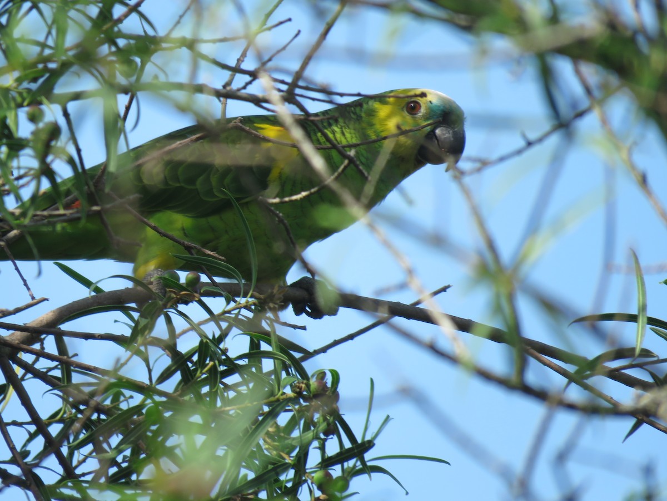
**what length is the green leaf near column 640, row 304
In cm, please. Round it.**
6 centimeters.

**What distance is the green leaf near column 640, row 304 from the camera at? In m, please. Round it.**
0.59 meters.

